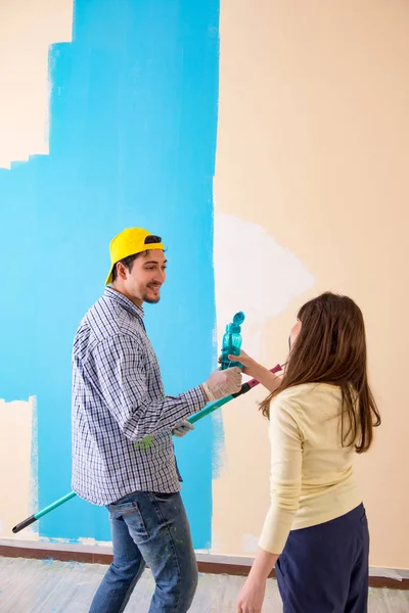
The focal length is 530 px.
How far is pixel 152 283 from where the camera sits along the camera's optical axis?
5.36 feet

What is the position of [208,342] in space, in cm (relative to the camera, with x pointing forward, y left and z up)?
(224, -1, -15)

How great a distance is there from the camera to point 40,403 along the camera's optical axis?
234 centimetres

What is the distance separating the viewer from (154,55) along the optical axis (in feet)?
7.33

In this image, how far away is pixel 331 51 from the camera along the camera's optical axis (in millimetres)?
2121

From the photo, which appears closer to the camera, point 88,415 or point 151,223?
point 88,415

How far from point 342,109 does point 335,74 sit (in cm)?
14

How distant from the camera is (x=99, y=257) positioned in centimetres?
229

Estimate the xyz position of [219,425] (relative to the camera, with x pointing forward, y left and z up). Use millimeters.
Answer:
(2225, -62, -495)

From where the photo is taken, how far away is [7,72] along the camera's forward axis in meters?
2.35

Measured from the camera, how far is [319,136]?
214 centimetres

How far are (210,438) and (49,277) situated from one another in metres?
0.98

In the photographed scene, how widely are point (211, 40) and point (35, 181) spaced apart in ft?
3.12

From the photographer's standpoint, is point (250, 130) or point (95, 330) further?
point (250, 130)

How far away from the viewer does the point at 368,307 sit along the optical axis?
213 centimetres

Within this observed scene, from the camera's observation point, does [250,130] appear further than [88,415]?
Yes

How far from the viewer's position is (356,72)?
2109 millimetres

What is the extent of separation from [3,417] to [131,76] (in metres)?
1.58

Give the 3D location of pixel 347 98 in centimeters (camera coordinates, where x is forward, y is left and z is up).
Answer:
(212, -57, 82)

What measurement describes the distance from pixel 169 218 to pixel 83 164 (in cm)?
45

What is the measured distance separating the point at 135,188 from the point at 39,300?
645 mm
